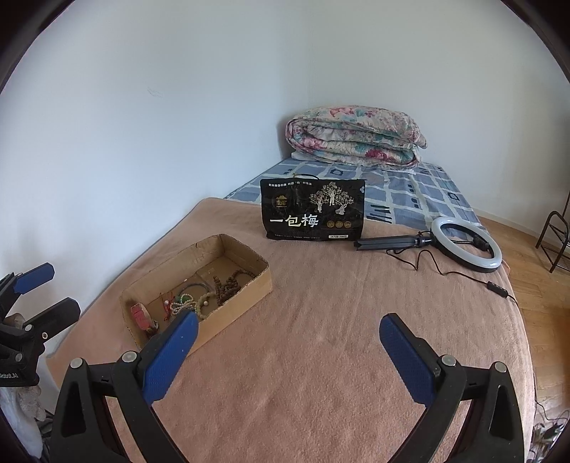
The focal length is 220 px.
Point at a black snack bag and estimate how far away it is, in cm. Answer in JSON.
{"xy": [314, 210], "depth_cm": 49.3}
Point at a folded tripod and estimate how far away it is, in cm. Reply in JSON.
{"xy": [392, 243], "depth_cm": 47.0}
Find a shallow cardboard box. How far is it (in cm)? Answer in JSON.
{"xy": [246, 289], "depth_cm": 33.4}
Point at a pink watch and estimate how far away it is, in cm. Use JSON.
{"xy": [143, 317], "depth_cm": 28.8}
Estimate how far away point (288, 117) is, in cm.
115.4
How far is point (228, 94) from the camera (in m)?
0.68
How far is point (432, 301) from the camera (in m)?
0.35
